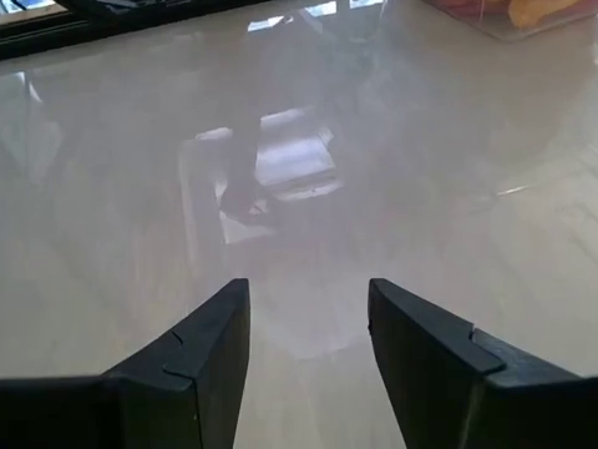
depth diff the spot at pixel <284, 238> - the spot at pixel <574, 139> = -4 cm.
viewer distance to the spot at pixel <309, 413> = 17 cm.
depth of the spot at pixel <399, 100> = 32 cm.
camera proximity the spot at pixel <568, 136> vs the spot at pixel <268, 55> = The spot at pixel <568, 136>.
